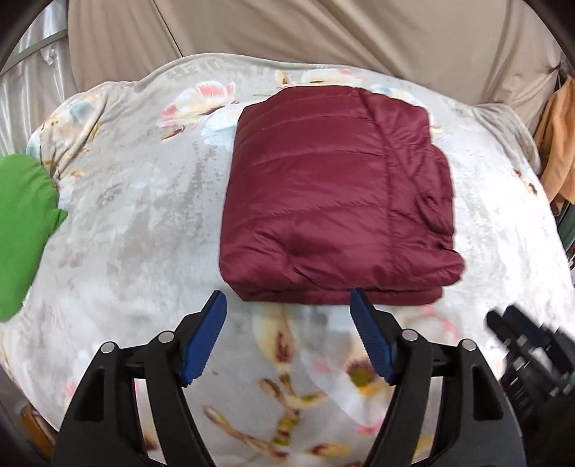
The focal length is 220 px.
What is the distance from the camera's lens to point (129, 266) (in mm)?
220

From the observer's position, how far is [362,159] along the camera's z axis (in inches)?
7.03

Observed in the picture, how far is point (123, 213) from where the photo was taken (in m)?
0.264

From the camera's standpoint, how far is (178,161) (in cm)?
32.3

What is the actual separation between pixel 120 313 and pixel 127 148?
1.148 feet

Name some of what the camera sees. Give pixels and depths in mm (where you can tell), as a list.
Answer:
- floral blanket [136,223]: 254 mm
- green garment [21,230]
- maroon quilted puffer jacket [334,200]: 164 mm
- beige curtain [306,32]

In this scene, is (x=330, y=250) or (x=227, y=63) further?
(x=227, y=63)

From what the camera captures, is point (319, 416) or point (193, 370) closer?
point (193, 370)

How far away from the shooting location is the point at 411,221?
0.553 feet

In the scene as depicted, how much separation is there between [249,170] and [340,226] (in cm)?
9.6

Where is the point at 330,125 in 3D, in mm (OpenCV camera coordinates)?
(44, -110, 197)

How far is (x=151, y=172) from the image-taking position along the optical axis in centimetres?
31.2

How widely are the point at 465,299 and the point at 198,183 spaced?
39.4 centimetres

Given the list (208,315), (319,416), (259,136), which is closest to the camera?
(208,315)

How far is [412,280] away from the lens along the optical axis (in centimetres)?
15.1

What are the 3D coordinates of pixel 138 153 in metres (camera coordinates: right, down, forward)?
(-0.294, -0.165, 0.344)

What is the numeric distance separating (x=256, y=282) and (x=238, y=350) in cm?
7.5

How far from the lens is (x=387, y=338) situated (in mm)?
71
